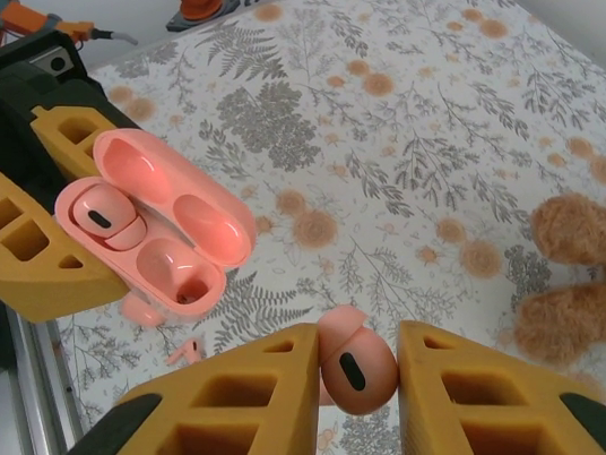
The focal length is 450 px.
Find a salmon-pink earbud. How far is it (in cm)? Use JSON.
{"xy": [358, 367], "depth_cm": 8.5}
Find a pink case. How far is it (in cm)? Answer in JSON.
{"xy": [180, 278], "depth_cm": 14.4}
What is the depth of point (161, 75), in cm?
59.3
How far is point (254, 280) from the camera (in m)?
0.440
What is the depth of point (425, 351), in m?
0.077
